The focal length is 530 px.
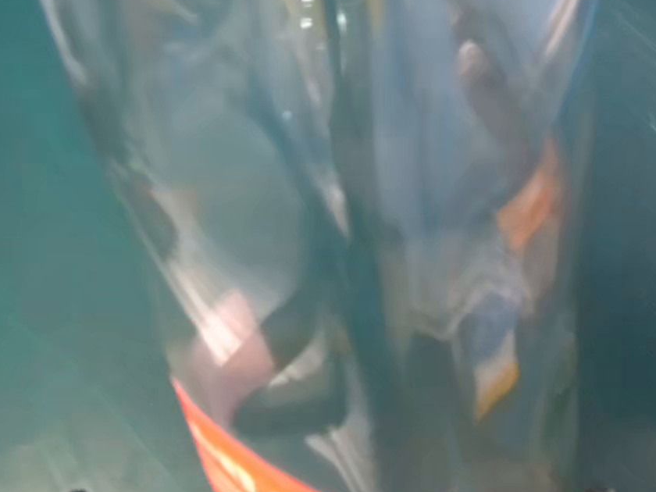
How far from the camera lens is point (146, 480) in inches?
9.21

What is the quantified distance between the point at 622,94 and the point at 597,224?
0.107m

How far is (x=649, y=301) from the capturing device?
273 mm

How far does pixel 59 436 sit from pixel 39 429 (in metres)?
0.010

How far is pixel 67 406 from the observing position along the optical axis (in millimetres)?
250

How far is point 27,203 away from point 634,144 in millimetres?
371

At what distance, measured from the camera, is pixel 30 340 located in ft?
0.875

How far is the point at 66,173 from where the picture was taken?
1.053ft

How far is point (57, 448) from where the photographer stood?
24.1 centimetres

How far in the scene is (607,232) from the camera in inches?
11.60

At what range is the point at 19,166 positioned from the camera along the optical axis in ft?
1.064

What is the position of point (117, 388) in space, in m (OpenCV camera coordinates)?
(-0.102, 0.063, 0.255)

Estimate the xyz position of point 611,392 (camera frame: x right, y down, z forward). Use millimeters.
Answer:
(133, 63, 250)

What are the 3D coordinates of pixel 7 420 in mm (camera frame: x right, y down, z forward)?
(-150, 76, 248)

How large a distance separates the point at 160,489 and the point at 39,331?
0.334 ft

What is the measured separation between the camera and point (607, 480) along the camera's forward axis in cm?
23.1
